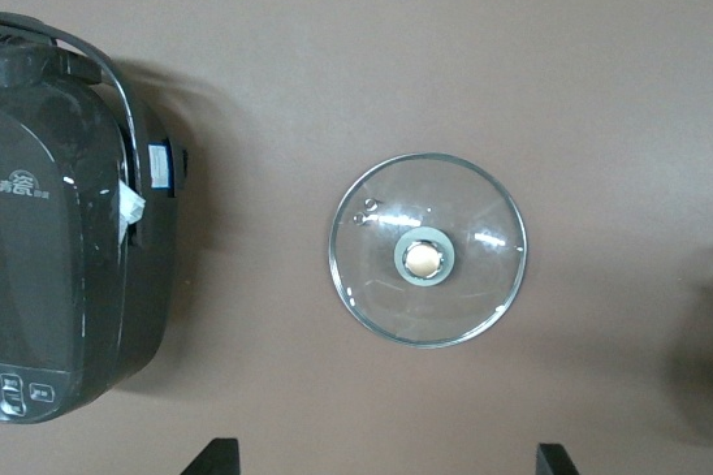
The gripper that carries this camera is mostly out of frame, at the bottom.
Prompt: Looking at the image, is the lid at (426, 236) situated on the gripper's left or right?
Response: Confirmed: right.

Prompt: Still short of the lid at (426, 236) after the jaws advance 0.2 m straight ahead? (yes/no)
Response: Yes

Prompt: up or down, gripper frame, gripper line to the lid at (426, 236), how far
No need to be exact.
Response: A correction of 0.08 m up.

